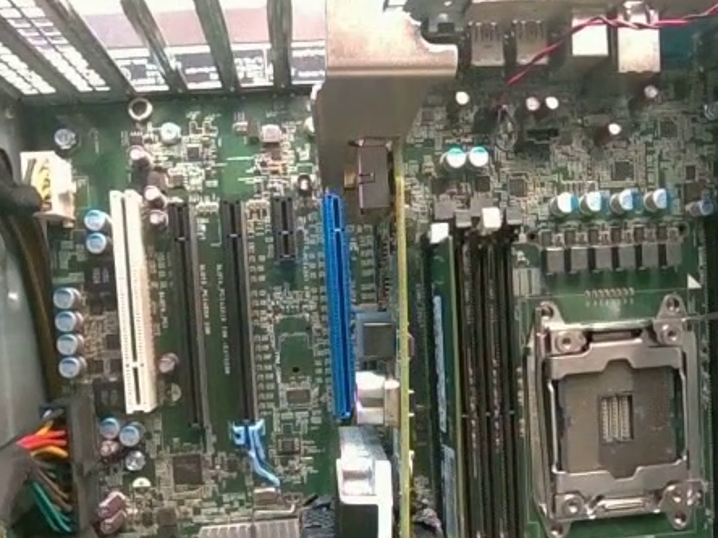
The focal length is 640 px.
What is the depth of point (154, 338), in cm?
25.9
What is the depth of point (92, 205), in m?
0.26
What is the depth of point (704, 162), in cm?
27.2
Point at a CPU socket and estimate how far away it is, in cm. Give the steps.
Location: (613, 385)
Edge pixels: (609, 322), (619, 515)
Size in the image = sqrt((619 - 609)^2 + (515 - 322)^2) = 193 px
Real size ≈ 8.3 cm
Depth = focal length * real size / size in the image = 640 * 8.3 / 193 = 27.5 cm
